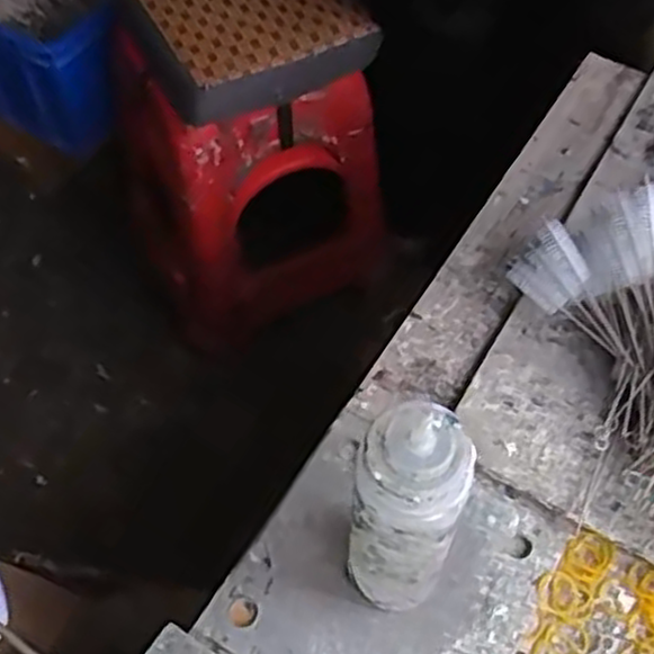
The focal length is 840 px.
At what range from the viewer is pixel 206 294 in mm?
1352

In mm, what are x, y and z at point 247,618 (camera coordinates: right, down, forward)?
(-53, 195, 564)

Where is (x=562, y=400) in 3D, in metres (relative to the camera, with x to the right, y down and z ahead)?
(0.177, 0.055, 0.626)

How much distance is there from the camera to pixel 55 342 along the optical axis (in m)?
1.456

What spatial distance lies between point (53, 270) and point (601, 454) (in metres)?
1.196

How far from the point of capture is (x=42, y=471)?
4.361 ft

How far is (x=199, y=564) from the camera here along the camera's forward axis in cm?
126.8

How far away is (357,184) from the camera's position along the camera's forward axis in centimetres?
126.1

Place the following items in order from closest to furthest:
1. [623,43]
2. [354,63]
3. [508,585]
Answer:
1. [508,585]
2. [623,43]
3. [354,63]

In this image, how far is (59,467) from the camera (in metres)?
1.336

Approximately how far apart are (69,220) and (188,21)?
0.619 metres

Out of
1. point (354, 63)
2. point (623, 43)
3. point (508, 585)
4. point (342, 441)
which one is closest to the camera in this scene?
point (508, 585)

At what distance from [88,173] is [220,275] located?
1.274ft

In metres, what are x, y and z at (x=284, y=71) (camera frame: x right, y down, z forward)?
(-0.053, -0.317, 1.034)

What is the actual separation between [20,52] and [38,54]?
0.037m

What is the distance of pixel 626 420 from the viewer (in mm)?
588

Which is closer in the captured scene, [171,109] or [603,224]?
[603,224]

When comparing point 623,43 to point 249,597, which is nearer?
point 249,597

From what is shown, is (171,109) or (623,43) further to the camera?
(171,109)

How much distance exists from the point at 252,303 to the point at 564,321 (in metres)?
0.748

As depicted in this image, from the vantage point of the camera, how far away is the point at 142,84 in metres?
1.150

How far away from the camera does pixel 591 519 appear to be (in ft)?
1.914

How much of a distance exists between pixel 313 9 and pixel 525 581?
29.86 inches
